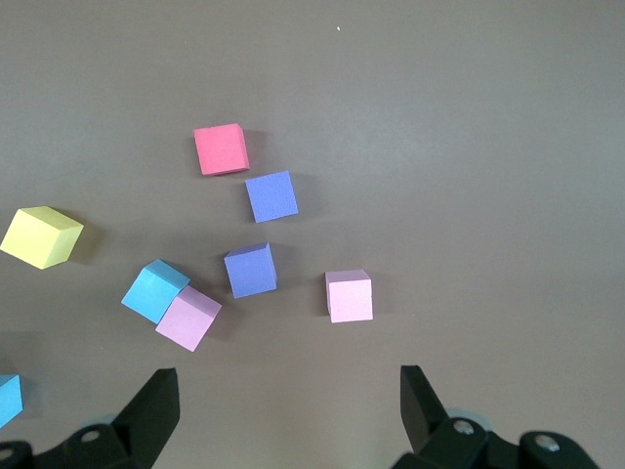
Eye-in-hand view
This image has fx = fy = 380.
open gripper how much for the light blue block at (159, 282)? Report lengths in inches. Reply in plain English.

Measured across, the light blue block at (159, 282) comes to 2.3 inches.

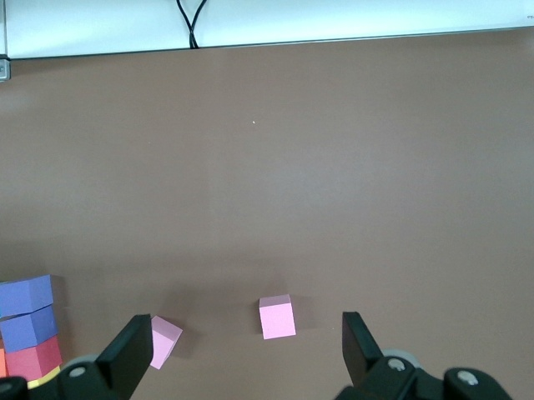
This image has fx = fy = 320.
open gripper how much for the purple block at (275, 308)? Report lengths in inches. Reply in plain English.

Measured across, the purple block at (275, 308) comes to 2.3 inches.

